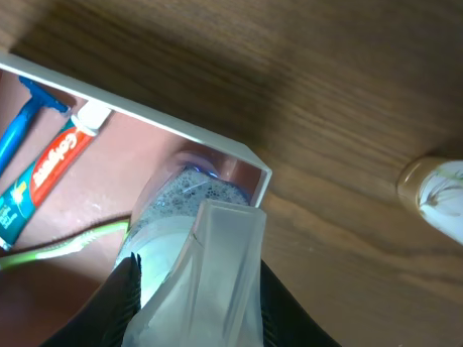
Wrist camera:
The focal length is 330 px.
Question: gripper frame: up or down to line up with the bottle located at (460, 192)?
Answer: down

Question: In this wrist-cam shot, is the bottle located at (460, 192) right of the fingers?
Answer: Yes.

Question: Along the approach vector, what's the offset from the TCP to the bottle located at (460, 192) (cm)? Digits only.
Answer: 9.8

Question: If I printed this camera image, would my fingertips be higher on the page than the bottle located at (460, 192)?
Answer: No.

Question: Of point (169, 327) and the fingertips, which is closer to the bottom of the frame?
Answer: Point (169, 327).

